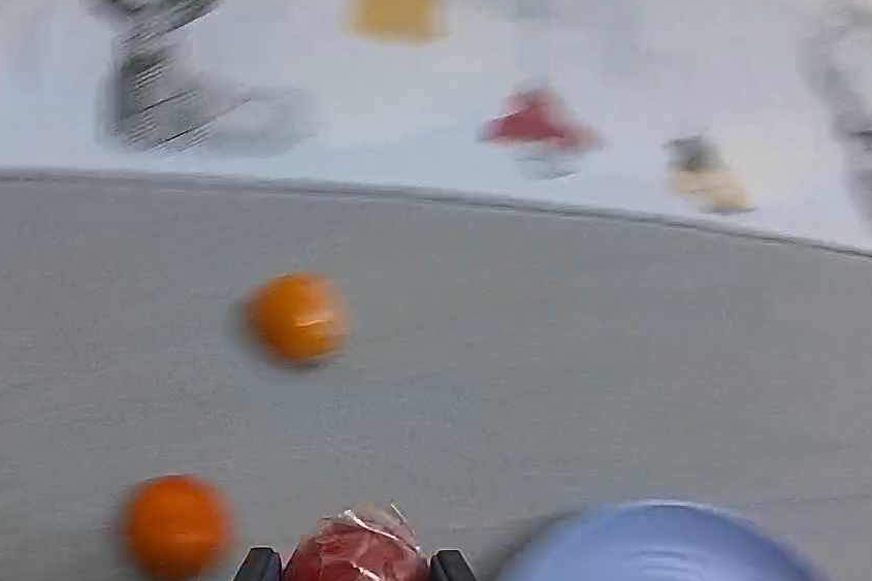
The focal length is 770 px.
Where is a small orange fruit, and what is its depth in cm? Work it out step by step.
Pixel: (173, 528)
Edge pixels: (125, 542), (228, 512)
Apparent size = √((228 − 125)² + (542 − 512)²) = 107 px
Real size ≈ 3.7 cm
Distance = focal length × real size / apparent size = 770 × 3.7 / 107 = 26.6 cm
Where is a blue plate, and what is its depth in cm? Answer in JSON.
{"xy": [638, 566], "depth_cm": 29.4}
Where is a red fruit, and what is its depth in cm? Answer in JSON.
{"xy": [357, 579], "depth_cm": 14.0}
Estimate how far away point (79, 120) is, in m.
0.40
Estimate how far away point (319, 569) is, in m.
0.14
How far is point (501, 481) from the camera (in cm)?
32.1
